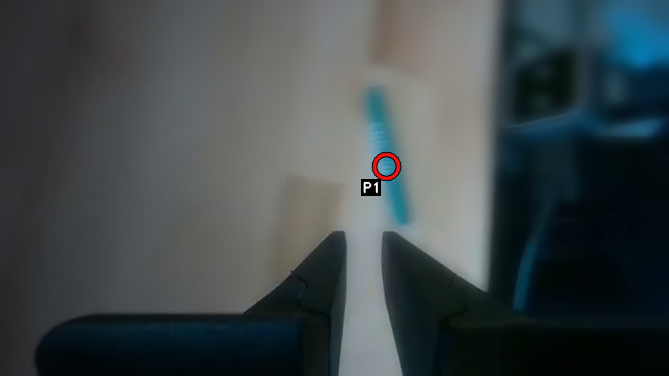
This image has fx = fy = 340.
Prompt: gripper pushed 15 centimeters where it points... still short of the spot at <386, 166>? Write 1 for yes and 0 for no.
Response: 0

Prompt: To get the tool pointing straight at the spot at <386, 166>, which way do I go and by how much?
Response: right 1.6 centimeters and up 0.5 centimeters

